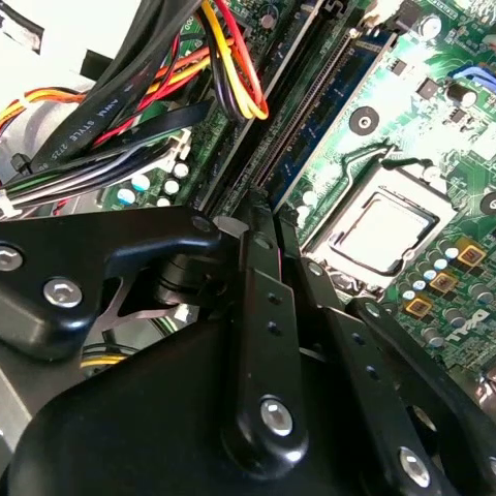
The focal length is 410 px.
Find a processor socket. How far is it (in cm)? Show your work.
Pixel: (394, 214)
Edge pixels: (345, 273), (421, 180)
Size in pixels = sqrt((421 - 345)**2 + (273 - 180)**2) = 120 px
Actual size ~ 5.4 cm
Depth = focal length * actual size / size in pixels = 410 * 5.4 / 120 = 18.4 cm
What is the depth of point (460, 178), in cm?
17.7
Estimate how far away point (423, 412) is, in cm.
9.8
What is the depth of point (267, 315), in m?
0.086
